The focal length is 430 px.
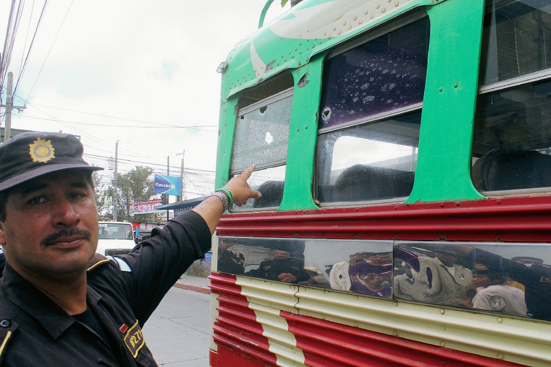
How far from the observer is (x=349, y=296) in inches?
79.4

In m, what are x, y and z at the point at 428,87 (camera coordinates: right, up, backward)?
(0.65, 0.41, -1.83)

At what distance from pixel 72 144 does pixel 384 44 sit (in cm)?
150

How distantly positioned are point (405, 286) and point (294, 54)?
5.12ft

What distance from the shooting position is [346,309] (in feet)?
6.71

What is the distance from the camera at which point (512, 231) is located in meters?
1.42

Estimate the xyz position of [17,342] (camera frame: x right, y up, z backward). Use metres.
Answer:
(-0.64, -0.40, -1.07)

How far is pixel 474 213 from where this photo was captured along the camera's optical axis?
1.52 metres

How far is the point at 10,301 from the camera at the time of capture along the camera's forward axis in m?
1.18

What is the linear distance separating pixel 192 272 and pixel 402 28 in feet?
48.4

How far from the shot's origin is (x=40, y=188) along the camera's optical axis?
1260 mm

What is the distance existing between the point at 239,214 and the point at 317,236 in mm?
842

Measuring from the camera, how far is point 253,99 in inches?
124

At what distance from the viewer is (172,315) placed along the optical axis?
8.37 meters

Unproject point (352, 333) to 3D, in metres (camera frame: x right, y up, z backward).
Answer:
(0.36, -0.70, -1.99)

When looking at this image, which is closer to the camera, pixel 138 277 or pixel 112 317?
pixel 112 317

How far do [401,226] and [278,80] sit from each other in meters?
1.47

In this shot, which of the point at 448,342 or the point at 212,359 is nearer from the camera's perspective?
the point at 448,342

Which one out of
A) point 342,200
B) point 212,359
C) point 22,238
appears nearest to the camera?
point 22,238

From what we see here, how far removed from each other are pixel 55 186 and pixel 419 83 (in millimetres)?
1514

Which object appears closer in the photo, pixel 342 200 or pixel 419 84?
pixel 419 84

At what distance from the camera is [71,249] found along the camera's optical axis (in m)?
1.26

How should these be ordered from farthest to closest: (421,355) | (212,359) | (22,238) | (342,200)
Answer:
(212,359), (342,200), (421,355), (22,238)
